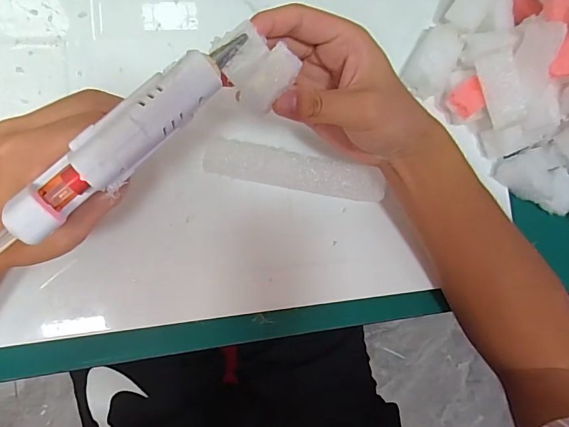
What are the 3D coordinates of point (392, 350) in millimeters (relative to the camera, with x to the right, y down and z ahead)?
(294, 380, 1152)

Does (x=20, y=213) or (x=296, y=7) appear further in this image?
(x=296, y=7)

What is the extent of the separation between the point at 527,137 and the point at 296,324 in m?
0.261

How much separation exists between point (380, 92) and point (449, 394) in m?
1.144

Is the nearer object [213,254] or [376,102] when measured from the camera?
[376,102]

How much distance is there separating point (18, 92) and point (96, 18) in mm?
85

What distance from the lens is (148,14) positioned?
0.323 m

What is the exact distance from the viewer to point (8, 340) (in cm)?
27.9

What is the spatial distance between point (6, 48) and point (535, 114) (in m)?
0.430

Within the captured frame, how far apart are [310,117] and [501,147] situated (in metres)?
0.217

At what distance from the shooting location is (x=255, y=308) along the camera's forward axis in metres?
0.332

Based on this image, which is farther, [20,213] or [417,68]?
[417,68]

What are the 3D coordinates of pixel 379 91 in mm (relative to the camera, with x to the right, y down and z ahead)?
(57, -74, 252)

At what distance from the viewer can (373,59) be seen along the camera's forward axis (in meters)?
0.252

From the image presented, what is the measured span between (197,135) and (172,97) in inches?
5.21

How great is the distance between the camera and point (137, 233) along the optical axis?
0.312 meters

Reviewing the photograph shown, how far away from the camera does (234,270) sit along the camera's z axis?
0.329 metres

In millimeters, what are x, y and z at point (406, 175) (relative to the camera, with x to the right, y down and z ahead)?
(87, -27, 299)

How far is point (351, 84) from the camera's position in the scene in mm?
257

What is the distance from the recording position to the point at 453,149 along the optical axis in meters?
0.299

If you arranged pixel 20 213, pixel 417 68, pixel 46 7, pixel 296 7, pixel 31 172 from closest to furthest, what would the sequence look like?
pixel 20 213 < pixel 31 172 < pixel 296 7 < pixel 46 7 < pixel 417 68

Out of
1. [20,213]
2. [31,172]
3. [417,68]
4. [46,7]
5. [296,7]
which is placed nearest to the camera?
[20,213]

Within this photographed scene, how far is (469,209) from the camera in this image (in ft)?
1.028
